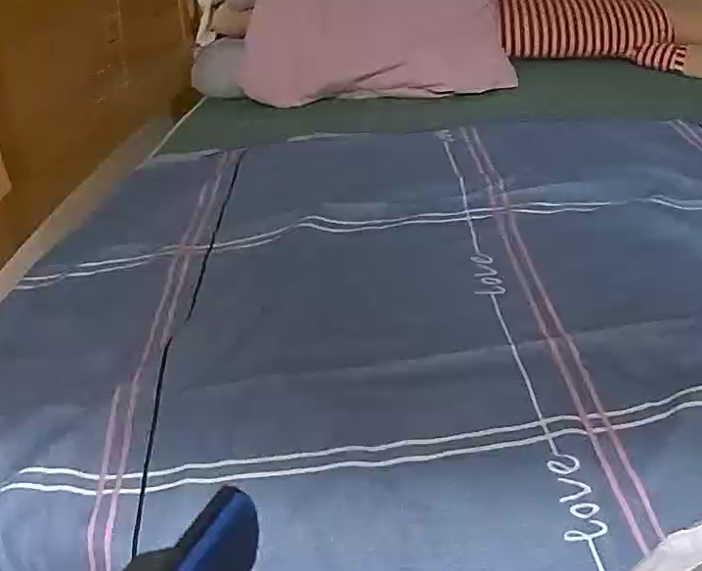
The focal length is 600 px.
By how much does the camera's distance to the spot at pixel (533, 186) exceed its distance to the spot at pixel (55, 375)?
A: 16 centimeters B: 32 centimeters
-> A: 16 centimeters
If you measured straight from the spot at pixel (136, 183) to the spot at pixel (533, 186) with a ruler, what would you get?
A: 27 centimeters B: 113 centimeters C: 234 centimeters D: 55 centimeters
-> D: 55 centimeters
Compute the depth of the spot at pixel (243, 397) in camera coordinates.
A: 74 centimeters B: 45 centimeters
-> B: 45 centimeters
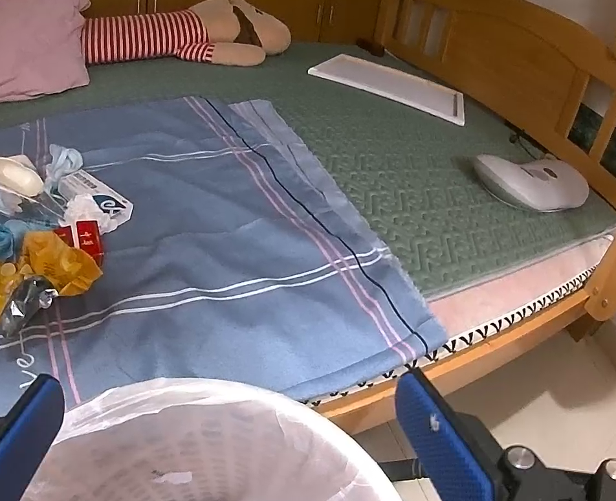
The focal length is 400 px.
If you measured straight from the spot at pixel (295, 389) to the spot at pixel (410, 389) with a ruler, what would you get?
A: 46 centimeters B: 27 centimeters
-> B: 27 centimeters
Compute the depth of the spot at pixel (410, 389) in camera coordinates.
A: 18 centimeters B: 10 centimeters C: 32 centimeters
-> B: 10 centimeters
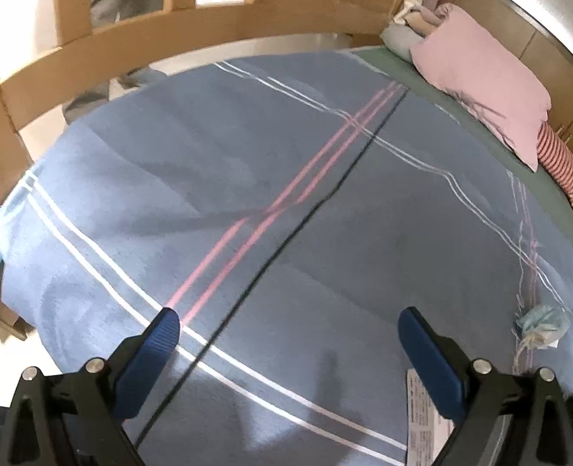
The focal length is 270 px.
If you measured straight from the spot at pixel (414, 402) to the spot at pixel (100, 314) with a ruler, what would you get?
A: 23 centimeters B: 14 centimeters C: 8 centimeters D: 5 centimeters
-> A: 23 centimeters
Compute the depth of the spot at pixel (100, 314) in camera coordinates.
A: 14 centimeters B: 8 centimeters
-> A: 14 centimeters
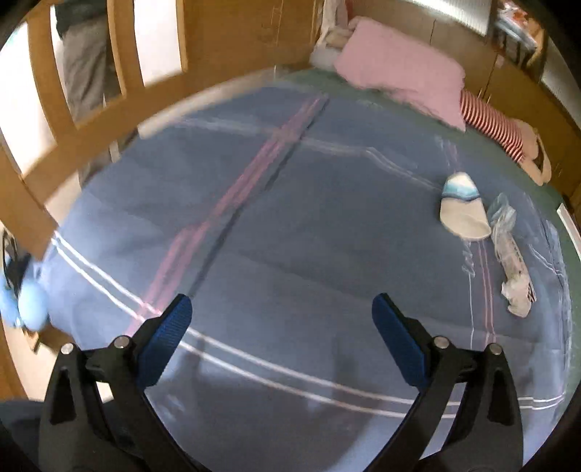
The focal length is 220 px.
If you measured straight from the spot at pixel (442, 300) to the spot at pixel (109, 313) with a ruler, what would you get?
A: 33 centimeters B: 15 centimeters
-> A: 33 centimeters
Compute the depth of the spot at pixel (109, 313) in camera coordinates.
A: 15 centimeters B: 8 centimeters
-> A: 15 centimeters
